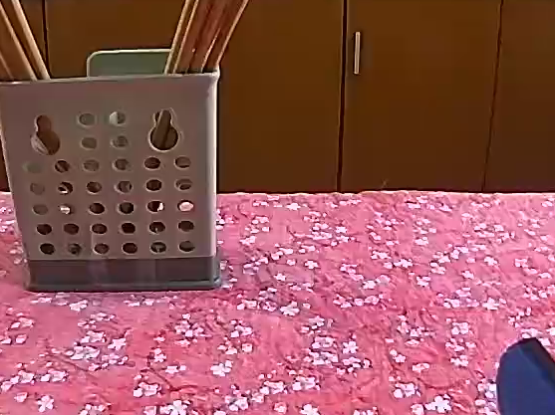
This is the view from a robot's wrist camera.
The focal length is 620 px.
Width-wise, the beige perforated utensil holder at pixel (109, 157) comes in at 13 cm.
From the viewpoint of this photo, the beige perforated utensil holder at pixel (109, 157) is 36 cm away.
